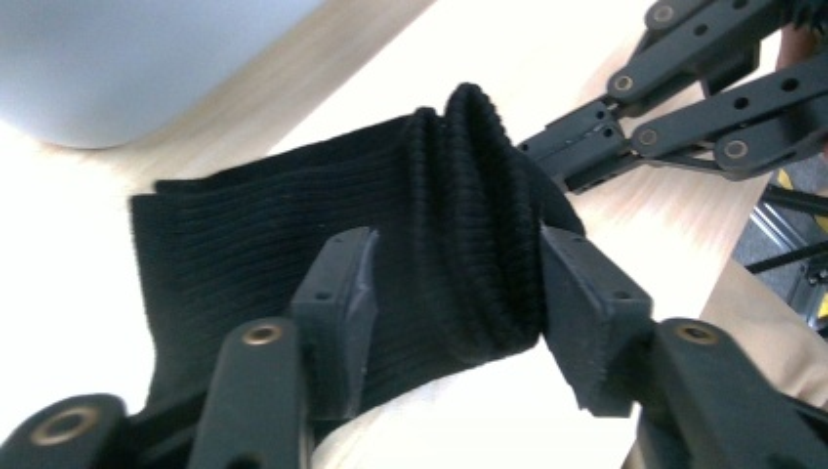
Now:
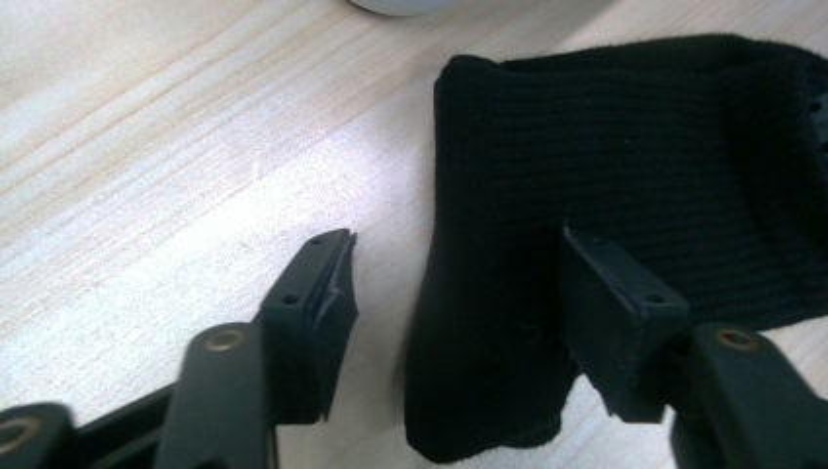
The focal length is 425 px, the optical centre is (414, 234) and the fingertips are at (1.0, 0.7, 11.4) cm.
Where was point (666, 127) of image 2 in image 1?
[364, 210]
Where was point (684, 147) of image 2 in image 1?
[383, 223]
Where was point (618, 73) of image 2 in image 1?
[305, 171]
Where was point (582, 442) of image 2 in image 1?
out of view
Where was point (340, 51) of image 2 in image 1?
[54, 186]
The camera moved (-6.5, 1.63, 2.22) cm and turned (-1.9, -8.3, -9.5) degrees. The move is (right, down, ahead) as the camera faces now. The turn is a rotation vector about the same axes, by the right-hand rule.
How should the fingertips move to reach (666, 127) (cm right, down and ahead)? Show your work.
Match in image 1: (364, 210)
Lens distortion: small
Corrected for the turn = (364, 210) rotated by (1.9, 8.3, 9.5) degrees = (431, 193)
Parallax in x = 431 − 666 = -235 px
Pixels from centre = 431 − 414 = 17 px
Depth = (focal length × move right − pixels from centre × move ahead) ÷ parallax = (425 × (-6.5) − 17 × 2.22) ÷ (-235) = (-2762.5 − 37.74) ÷ (-235) = -2800.24 ÷ (-235) = 11.9 cm
Right of the camera = (x − centre x) × depth ÷ focal length = (666 − 414) × 11.9 ÷ 425 = 7.1 cm
Down from the camera = (y − centre y) × depth ÷ focal length = (127 − 234) × 11.9 ÷ 425 = -3.0 cm
Offset = (right, down, depth) − fingertips = (7.1, -3.0, 11.9) − (1.0, 0.7, 11.4) = (6.1, -3.7, 0.5) cm
Would closing now pinch that exact spot? no
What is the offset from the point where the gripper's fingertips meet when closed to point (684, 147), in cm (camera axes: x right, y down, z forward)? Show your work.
Match in image 1: (383, 223)
Lens distortion: small
Corrected for the turn = (383, 223) rotated by (1.9, 8.3, 9.5) degrees = (448, 209)
Parallax in x = 448 − 684 = -236 px
Pixels from centre = 448 − 414 = 34 px
Depth = (focal length × move right − pixels from centre × move ahead) ÷ parallax = (425 × (-6.5) − 34 × 2.22) ÷ (-236) = (-2762.5 − 75.48) ÷ (-236) = -2837.98 ÷ (-236) = 12.0 cm
Right of the camera = (x − centre x) × depth ÷ focal length = (684 − 414) × 12.0 ÷ 425 = 7.6 cm
Down from the camera = (y − centre y) × depth ÷ focal length = (147 − 234) × 12.0 ÷ 425 = -2.5 cm
Offset = (right, down, depth) − fingertips = (7.6, -2.5, 12.0) − (1.0, 0.7, 11.4) = (6.6, -3.2, 0.6) cm
Would closing now pinch that exact spot? no
